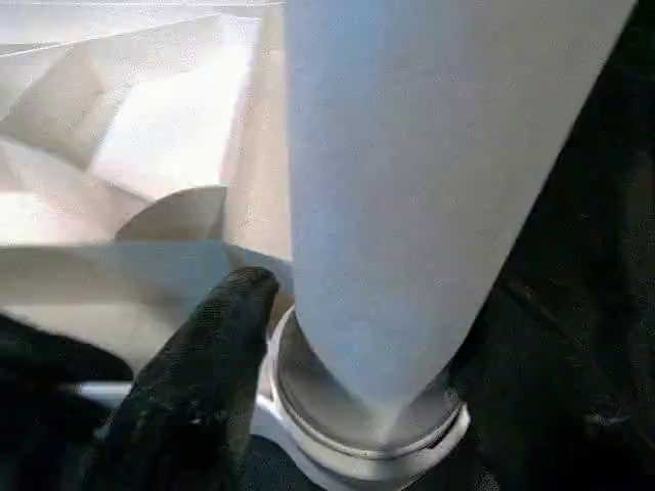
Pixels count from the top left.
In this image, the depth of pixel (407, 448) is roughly 4.0 inches.
